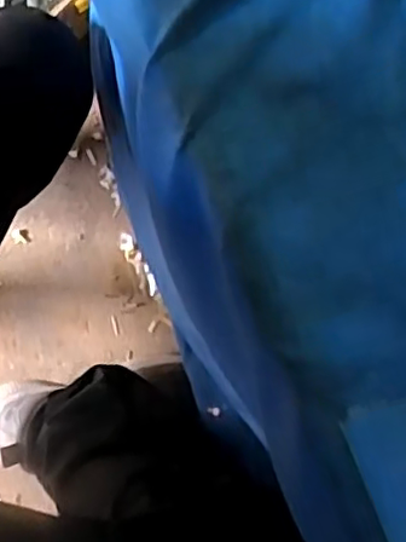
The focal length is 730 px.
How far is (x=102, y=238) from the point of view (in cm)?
90.9

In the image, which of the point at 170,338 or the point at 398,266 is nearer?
the point at 398,266

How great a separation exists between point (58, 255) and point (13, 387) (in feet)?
0.56

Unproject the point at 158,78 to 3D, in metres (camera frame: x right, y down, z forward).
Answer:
(-0.018, -0.078, 0.287)

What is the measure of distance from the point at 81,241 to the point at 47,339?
126 millimetres

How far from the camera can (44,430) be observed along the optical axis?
0.71 metres

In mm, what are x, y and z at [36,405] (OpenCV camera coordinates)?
(-175, 140, 771)

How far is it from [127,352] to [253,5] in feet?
2.14

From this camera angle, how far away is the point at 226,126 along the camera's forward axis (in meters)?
0.28

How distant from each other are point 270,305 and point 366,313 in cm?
3.7

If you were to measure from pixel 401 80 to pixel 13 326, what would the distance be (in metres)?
0.67

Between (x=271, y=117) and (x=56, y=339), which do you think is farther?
(x=56, y=339)

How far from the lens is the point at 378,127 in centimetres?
29.3

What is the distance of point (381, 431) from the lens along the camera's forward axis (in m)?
0.28

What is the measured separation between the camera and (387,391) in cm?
28.5

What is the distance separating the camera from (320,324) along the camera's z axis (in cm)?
28.3

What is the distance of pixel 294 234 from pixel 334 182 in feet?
0.09

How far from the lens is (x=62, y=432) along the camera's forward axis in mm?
694

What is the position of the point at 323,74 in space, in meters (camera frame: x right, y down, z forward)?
(0.048, -0.079, 0.292)

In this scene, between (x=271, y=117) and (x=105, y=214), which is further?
(x=105, y=214)

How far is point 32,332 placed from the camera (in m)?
0.89
